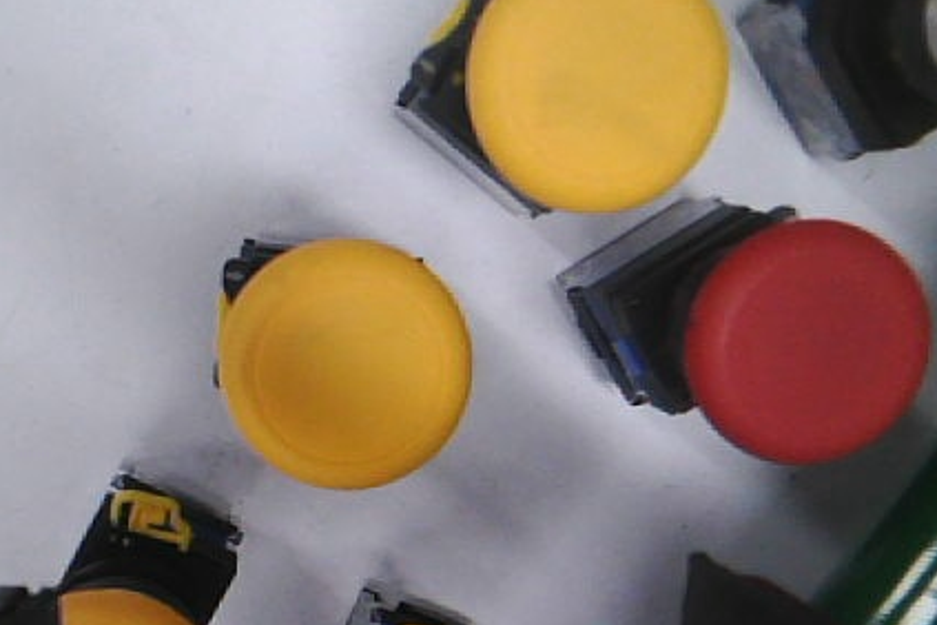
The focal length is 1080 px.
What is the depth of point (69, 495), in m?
0.239
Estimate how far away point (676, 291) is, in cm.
19.6
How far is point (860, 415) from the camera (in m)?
0.171
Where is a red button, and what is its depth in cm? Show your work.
Position in the image: (809, 320)
Edge pixels: (685, 341), (929, 341)
Size in pixels = 929 − 685 = 244 px
Physical size ≈ 3.8 cm
Depth = focal length × physical size / size in pixels = 1080 × 3.8 / 244 = 16.8 cm
